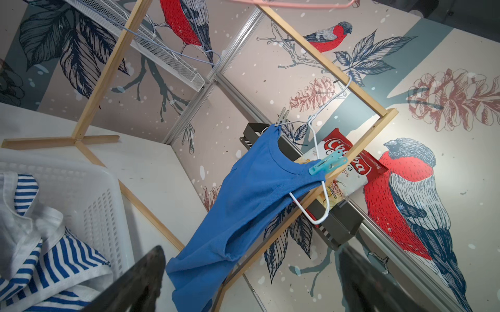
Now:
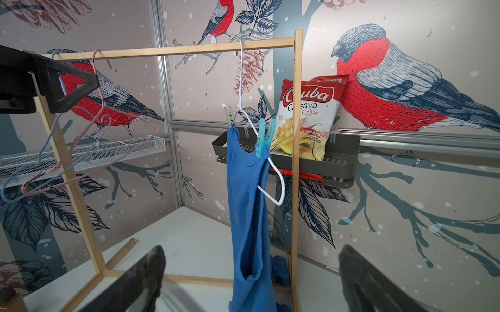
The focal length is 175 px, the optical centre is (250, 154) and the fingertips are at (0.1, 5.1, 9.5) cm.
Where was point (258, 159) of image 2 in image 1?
[309, 174]
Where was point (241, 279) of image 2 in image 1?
[219, 251]
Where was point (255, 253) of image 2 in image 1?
[242, 241]
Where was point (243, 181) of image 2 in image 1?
[270, 178]
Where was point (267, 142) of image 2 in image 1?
[327, 169]
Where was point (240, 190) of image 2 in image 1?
[261, 182]
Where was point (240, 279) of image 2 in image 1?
[216, 250]
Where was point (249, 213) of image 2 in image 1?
[263, 207]
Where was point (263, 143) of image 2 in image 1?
[324, 167]
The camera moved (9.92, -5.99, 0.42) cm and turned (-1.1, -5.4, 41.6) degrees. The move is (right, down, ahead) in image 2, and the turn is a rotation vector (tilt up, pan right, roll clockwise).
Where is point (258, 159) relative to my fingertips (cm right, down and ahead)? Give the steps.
In image 1: (309, 174)
Lens distortion: small
Without the rotation = (309, 174) rotated by (1.1, 5.4, -41.6) degrees = (324, 120)
Disparity in x = 324 - 258 = 66 px
Pixels from centre = 324 - 250 = 74 px
Depth = (focal length * move right - pixels from centre * move ahead) / disparity = (175 * 9.92 - 74 * 0.42) / 66 = (1736 - 31.08) / 66 = 1704.92 / 66 = 25.8 cm
Right of the camera = (x - centre x) * depth / focal length = (258 - 250) * 25.8 / 175 = 1.2 cm
Down from the camera = (y - centre y) * depth / focal length = (159 - 154) * 25.8 / 175 = 0.7 cm
From the fingertips = (right, down, depth) - fingertips = (1.2, 0.7, 25.8) - (0.1, 5.1, 9.5) = (1.1, -4.4, 16.3) cm
Would closing now pinch that exact spot? no
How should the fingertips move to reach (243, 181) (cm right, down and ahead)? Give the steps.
In image 1: (270, 178)
Lens distortion: small
Without the rotation = (270, 178) rotated by (1.1, 5.4, -41.6) degrees = (295, 150)
Disparity in x = 295 - 243 = 52 px
Pixels from centre = 295 - 250 = 45 px
Depth = (focal length * move right - pixels from centre * move ahead) / disparity = (175 * 9.92 - 45 * 0.42) / 52 = (1736 - 18.9) / 52 = 1717.1 / 52 = 33.0 cm
Right of the camera ≈ -1.3 cm
Down from the camera ≈ 4.8 cm
From the fingertips = (right, down, depth) - fingertips = (-1.3, 4.8, 33.0) - (0.1, 5.1, 9.5) = (-1.4, -0.3, 23.5) cm
Would closing now pinch that exact spot? no
